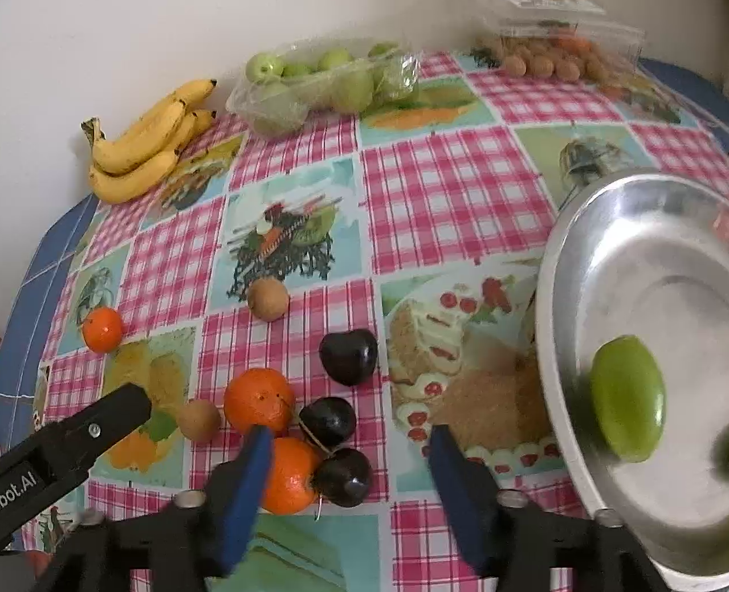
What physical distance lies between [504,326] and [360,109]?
234 millimetres

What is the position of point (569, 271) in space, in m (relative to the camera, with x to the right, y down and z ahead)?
(0.101, -0.015, 0.151)

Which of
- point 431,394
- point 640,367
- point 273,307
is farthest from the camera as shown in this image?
point 273,307

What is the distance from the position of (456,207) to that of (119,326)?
27.1 cm

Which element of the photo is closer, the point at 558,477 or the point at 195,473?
the point at 558,477

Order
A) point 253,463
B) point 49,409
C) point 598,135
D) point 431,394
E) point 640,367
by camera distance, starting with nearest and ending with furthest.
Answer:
point 253,463, point 640,367, point 431,394, point 598,135, point 49,409

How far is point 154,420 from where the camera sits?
0.195 meters

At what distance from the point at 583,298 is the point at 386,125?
0.679ft

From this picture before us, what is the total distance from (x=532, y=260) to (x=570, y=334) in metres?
0.051

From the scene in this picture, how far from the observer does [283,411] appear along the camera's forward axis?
15.6 cm

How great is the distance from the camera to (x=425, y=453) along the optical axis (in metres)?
0.147

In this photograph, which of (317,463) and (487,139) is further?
(487,139)

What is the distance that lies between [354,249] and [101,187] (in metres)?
0.386

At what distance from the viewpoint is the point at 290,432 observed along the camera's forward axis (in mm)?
166

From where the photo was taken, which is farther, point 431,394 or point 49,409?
point 49,409

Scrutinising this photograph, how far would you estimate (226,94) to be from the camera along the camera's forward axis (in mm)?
375

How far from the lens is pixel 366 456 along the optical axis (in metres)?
0.153

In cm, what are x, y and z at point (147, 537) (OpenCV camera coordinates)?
(-4.8, 5.2, 5.3)

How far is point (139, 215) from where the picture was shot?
1.089 feet

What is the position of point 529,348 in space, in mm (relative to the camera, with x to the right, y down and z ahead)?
(82, 24, 158)

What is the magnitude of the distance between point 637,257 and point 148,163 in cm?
47.2

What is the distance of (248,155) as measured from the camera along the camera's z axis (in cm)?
31.3

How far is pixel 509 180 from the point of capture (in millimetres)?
213
